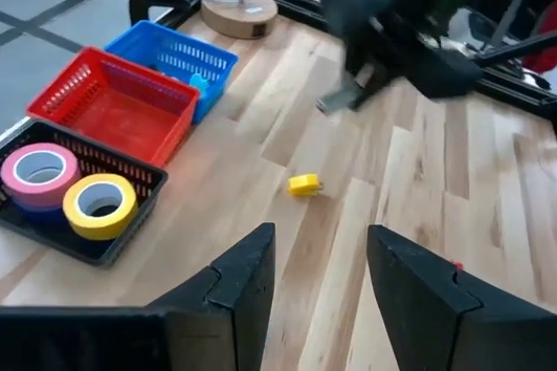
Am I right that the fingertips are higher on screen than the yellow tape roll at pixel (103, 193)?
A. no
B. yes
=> A. no
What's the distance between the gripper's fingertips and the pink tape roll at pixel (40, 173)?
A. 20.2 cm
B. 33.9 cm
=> B. 33.9 cm
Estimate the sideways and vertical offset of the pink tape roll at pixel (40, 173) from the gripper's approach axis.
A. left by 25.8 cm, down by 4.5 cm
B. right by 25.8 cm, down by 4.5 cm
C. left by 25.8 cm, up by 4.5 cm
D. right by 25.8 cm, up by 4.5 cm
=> A. left by 25.8 cm, down by 4.5 cm
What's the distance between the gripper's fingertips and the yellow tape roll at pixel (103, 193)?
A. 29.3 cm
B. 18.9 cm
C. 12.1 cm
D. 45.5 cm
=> A. 29.3 cm
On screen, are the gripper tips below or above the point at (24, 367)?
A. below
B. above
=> B. above
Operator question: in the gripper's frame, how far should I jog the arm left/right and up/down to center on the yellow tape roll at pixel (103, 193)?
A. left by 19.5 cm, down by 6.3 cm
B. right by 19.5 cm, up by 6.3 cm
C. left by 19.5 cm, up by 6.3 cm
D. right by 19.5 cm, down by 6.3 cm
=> A. left by 19.5 cm, down by 6.3 cm
